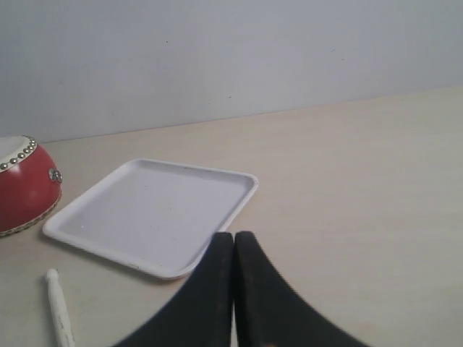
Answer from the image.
What's the approach distance from the fingertips to the white tray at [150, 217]?
A: 12 cm
B: 33 cm
C: 20 cm
D: 8 cm

B

To get the tool pointing straight at the matching drumstick, which way do I go and by how much?
A: 17 cm right, 20 cm down
B: 17 cm left, 20 cm up
C: 17 cm right, 20 cm up
D: 17 cm left, 20 cm down

D

In which lateral direction, left or right, does the white tray sit relative to the gripper?
A: right
B: left

B

